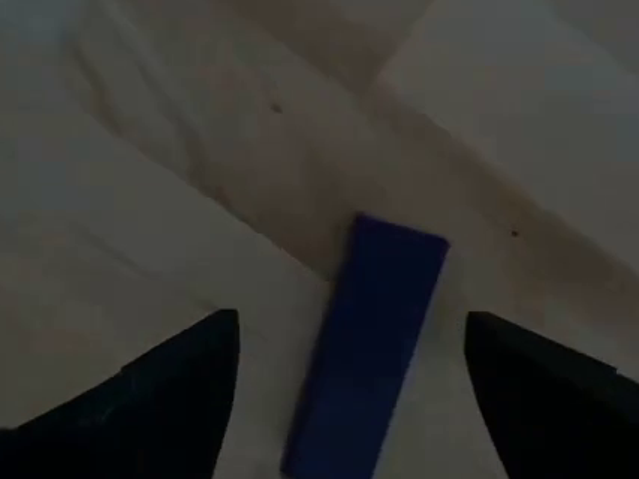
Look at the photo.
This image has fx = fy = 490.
Within 1 cm, is the end effector aimed at the purple block seen at (367, 351)? True or false?
false

If the hand keeps moving straight where it points, how far until the fingertips are level with the purple block seen at (367, 351)? In centimetres, please. Tell me briefly.
2.1 cm along the approach axis.

